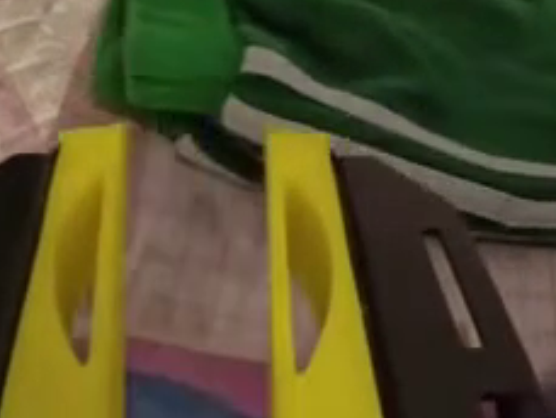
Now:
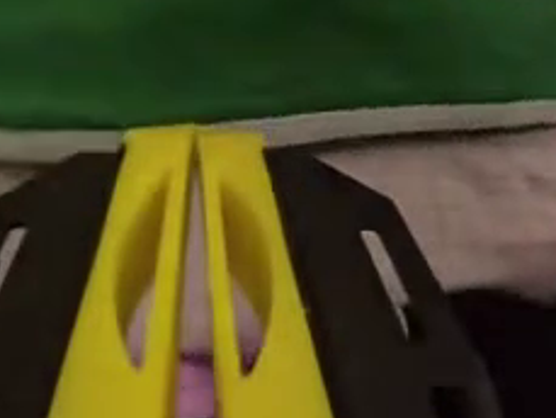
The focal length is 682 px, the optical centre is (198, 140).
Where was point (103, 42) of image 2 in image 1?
[502, 131]
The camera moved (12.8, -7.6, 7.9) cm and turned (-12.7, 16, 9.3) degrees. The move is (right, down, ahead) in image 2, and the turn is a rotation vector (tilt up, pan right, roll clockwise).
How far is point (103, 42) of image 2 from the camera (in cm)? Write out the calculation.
Same point in image 1: (502, 131)
Lens distortion: too large to triangulate
Estimated depth ≈ 40.2 cm
